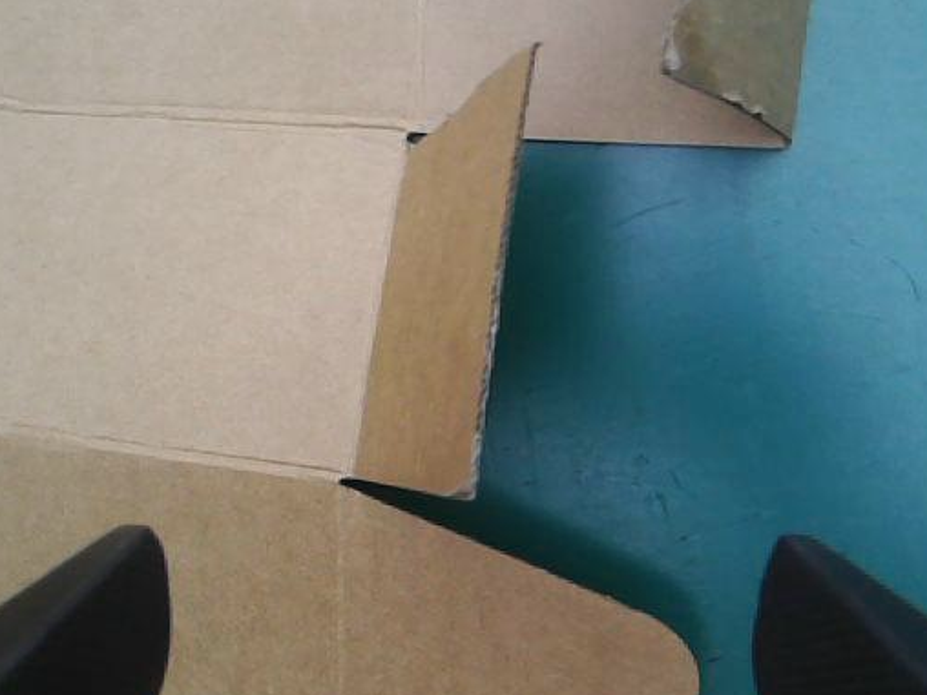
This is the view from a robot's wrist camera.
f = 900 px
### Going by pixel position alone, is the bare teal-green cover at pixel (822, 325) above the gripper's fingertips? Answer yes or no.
Yes

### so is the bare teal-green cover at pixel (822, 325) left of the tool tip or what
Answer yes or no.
No

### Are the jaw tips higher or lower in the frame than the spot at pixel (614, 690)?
Higher

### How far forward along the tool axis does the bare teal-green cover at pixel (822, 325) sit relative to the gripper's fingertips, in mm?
117 mm

